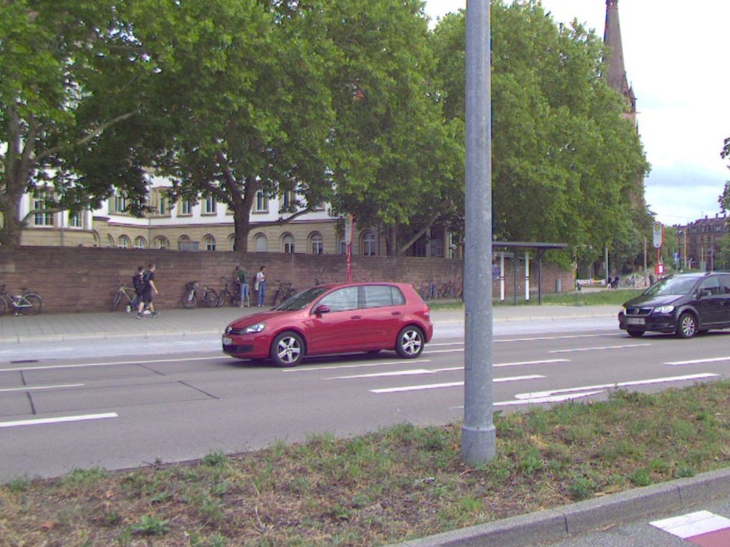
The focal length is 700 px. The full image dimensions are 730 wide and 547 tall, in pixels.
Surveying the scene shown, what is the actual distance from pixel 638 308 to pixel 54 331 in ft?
48.6

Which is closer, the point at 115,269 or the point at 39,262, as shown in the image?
the point at 39,262

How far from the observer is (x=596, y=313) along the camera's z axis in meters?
25.1

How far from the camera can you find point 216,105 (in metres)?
22.9

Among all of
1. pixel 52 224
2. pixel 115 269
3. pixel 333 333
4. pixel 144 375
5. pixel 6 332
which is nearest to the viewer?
pixel 144 375

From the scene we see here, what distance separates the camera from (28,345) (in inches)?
624

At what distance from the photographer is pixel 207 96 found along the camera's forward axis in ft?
66.5

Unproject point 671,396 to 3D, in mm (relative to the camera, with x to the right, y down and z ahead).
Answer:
(3143, 1208, 7208)

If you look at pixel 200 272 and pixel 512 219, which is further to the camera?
pixel 512 219

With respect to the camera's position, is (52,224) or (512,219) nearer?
(512,219)

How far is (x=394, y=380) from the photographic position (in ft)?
32.2

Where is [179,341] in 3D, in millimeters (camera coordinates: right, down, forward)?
(-4400, 1550, 16789)

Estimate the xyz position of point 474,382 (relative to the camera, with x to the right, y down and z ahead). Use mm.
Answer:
(1454, 1402, 9391)

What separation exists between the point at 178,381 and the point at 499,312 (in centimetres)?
1582

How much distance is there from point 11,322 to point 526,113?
921 inches

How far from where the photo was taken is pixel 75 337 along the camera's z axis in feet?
56.2

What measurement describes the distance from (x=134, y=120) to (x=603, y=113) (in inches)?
1215

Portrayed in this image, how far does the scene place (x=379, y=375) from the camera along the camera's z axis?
10.4 metres

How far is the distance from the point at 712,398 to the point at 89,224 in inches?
2099

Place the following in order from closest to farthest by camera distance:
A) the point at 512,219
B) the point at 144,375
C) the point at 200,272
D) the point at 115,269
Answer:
1. the point at 144,375
2. the point at 115,269
3. the point at 200,272
4. the point at 512,219

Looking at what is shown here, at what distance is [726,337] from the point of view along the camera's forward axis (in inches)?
615

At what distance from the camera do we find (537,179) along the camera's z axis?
36.1m

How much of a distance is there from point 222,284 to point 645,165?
1606 inches
